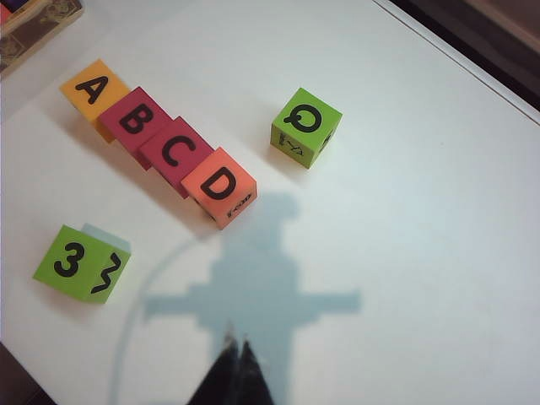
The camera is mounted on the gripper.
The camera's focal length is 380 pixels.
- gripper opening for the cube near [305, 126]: 54 millimetres.
